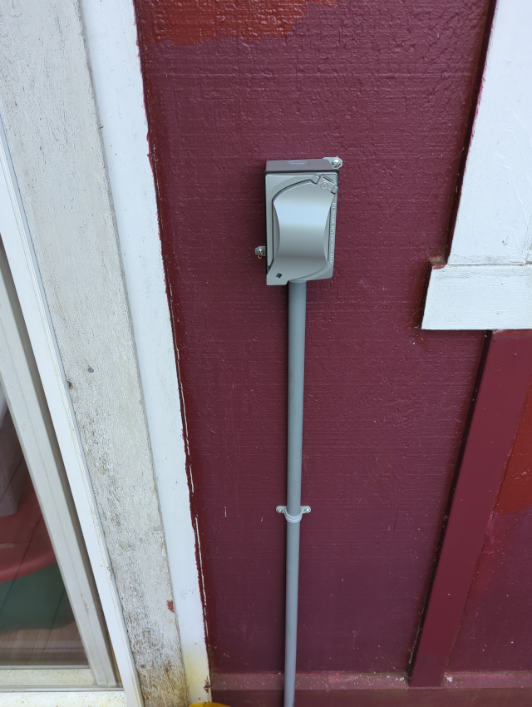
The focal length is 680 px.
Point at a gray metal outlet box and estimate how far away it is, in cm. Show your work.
Position in the image: (300, 219)
Edge pixels: (295, 280), (305, 160)
Apparent size = √((305 - 295)² + (280 - 160)²) = 120 px
True size ≈ 12.0 cm
Depth = focal length · true size / apparent size = 680 · 12.0 / 120 = 68.0 cm
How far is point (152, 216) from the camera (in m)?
0.73
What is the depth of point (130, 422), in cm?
83.0
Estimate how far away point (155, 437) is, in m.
0.86
